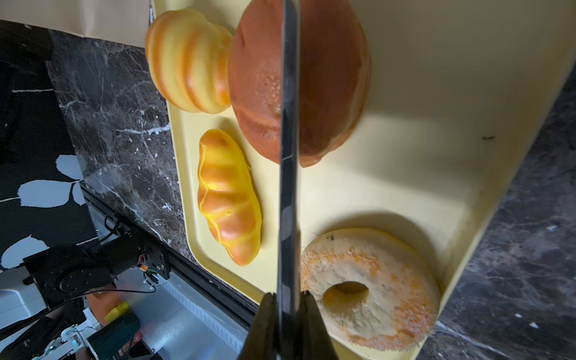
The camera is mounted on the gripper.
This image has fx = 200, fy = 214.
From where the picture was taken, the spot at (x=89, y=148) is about 17.3 in away.
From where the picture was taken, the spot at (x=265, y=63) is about 3.5 in away.
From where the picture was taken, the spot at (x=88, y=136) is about 16.5 in away.
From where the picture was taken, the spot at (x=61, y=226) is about 21.9 in away.
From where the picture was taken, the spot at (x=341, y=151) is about 5.7 in away.
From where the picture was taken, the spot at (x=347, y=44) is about 3.5 in away.
